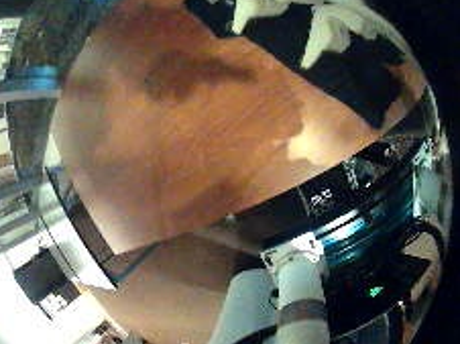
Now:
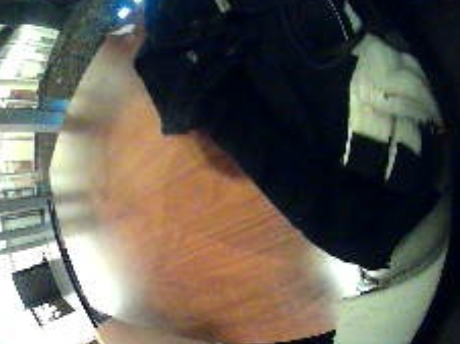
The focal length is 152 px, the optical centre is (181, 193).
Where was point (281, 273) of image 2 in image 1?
[308, 107]
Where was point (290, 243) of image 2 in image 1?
[307, 89]
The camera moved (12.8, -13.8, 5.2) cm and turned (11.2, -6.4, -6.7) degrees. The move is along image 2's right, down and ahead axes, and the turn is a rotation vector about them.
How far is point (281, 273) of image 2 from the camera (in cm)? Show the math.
In image 1: (308, 107)
Lens distortion: too large to triangulate
Depth ≈ 10.5 cm
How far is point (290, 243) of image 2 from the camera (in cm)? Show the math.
In image 1: (307, 89)
Lens distortion: too large to triangulate
Depth ≈ 10.1 cm
